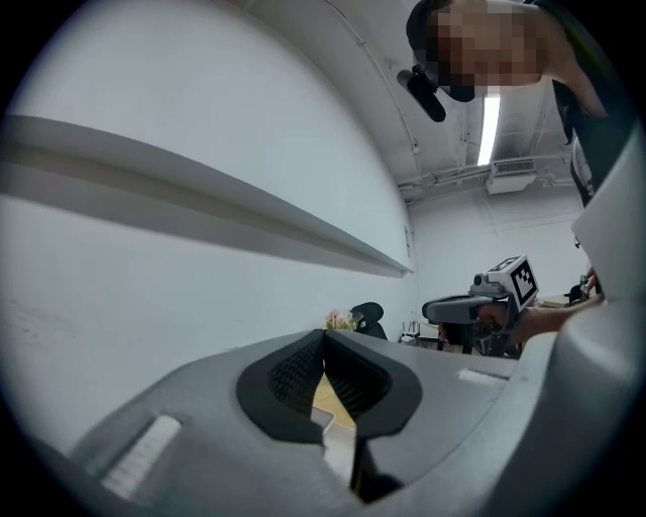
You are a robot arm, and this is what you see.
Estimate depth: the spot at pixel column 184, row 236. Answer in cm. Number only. 37.2
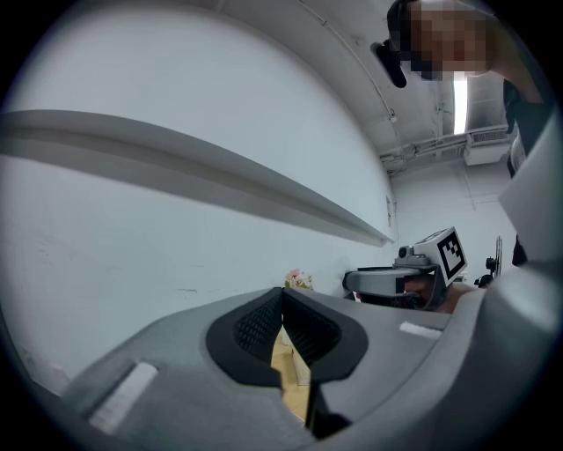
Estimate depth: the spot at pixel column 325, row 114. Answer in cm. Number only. 91.8
